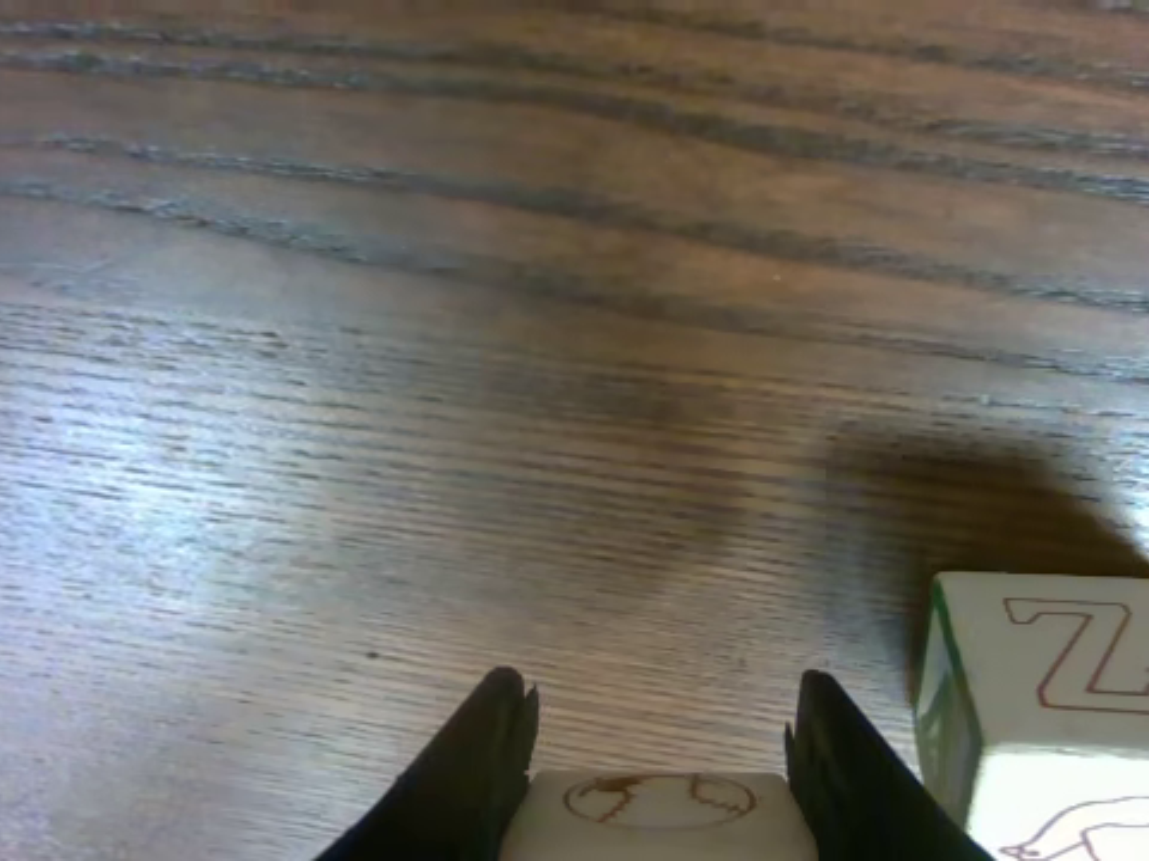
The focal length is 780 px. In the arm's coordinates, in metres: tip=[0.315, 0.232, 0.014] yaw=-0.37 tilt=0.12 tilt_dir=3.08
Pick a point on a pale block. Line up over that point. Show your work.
Pale block: at (654, 811)
Spot straight below the gripper: (657, 712)
Error right in the picture: about 0.001 m
Error up in the picture: about -0.001 m
Picture right, in the arm's axes = (cos(yaw), sin(yaw)) = (cos(-0.37), sin(-0.37)) = (0.932, -0.362)
Picture up, in the arm's axes = (-sin(yaw), cos(yaw)) = (0.362, 0.932)
Move = error right * picture right + error up * picture up = 0.001 * (0.932, -0.362) + (-0.001) * (0.362, 0.932) = (0.001, -0.001) m
New position = tip + move = (0.315, 0.232) + (0.001, -0.001) = (0.316, 0.231) m
Distance to move = sqrt(0.001^2 + (-0.001)^2) = 0.001 m
Lined up before the move (within 0.02 m)? 0.001 < 0.02, so yes
